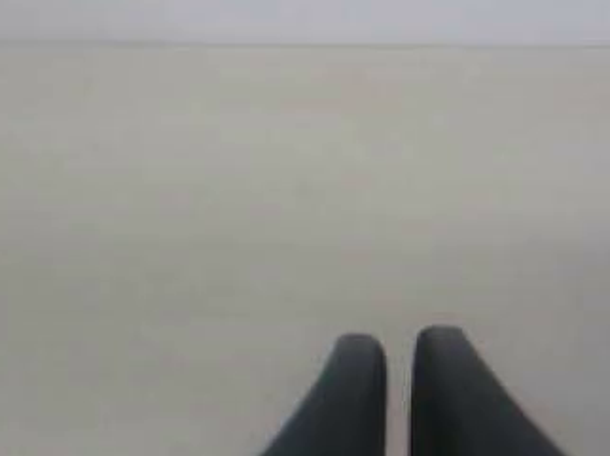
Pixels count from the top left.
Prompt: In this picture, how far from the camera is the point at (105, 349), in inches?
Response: I'd say 16.9 inches.

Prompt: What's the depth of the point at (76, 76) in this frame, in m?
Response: The camera is 0.666 meters from the point at (76, 76).

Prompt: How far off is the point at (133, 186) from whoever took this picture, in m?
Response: Maybe 0.540 meters.

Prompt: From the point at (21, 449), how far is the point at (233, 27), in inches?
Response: Around 15.3 inches.

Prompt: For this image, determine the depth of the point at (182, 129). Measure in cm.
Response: 59.2 centimeters or so.

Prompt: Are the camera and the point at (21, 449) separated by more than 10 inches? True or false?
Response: True

